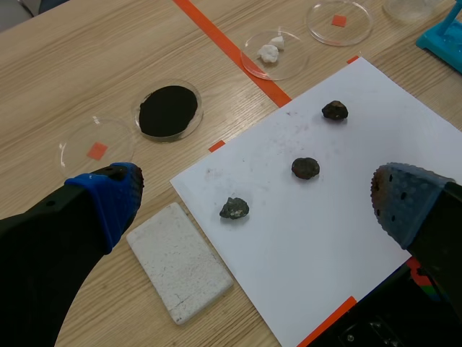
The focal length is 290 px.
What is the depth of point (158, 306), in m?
0.264
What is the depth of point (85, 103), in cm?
37.6
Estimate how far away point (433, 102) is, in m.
0.339
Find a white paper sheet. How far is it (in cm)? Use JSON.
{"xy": [310, 247], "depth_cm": 27.8}
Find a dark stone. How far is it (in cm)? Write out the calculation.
Location: (236, 209)
Opposite edges: (225, 204), (246, 216)
Size in the image = √((246 − 225)² + (216 − 204)²) = 24 px
Physical size ≈ 2.4 cm
Depth = focal length × physical size / size in the image = 290 × 2.4 / 24 = 29.0 cm
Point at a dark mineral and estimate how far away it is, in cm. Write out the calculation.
Location: (336, 111)
Opposite edges: (331, 102), (337, 120)
Size in the image = √((337 − 331)² + (120 − 102)²) = 19 px
Physical size ≈ 2.3 cm
Depth = focal length × physical size / size in the image = 290 × 2.3 / 19 = 35.1 cm
